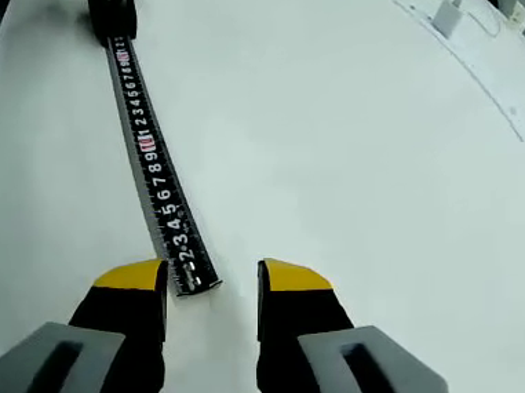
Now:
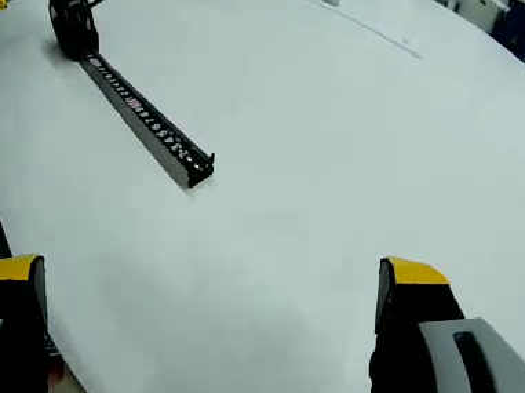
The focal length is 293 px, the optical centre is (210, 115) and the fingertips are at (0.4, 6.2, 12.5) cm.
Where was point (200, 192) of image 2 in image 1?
[194, 306]
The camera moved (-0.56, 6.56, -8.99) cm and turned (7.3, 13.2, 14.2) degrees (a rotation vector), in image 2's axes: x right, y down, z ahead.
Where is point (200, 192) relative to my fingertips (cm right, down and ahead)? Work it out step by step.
In image 1: (194, 306)
Lens distortion: too large to triangulate
Depth ~ 21.9 cm
Right of the camera ~ -0.8 cm
Down from the camera ~ 5.9 cm
From the fingertips = (right, down, depth) - fingertips = (-0.8, 5.9, 21.9) - (0.4, 6.2, 12.5) = (-1.2, -0.3, 9.4) cm
Would closing now pinch that exact spot? no
